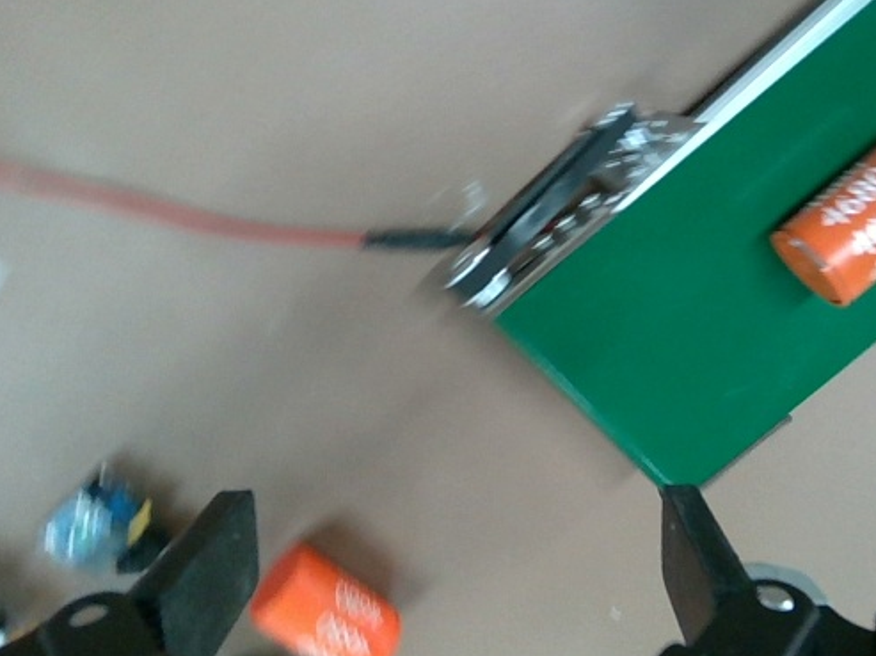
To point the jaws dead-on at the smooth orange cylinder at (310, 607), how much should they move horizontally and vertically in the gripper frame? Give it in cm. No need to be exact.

left by 10, down by 17

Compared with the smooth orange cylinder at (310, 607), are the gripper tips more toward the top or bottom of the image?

top

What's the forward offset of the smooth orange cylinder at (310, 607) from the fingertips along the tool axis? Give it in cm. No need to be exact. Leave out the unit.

21

